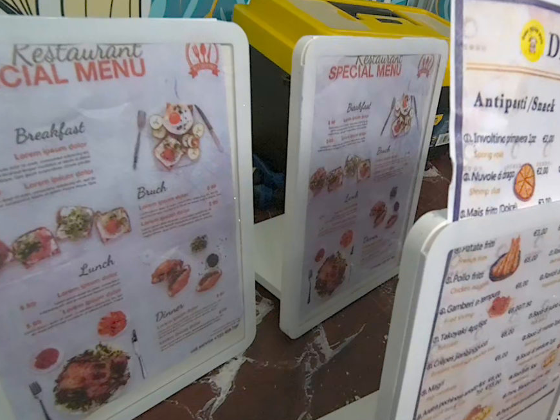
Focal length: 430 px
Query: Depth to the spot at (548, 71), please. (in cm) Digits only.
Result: 14.5
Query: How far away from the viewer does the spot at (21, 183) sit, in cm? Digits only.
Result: 21.6
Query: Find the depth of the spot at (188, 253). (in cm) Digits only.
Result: 28.7
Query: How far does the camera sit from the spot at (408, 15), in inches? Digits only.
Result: 24.3
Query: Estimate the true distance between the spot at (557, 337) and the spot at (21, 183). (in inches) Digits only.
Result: 11.0
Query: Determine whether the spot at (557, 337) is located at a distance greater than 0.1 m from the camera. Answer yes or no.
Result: Yes.
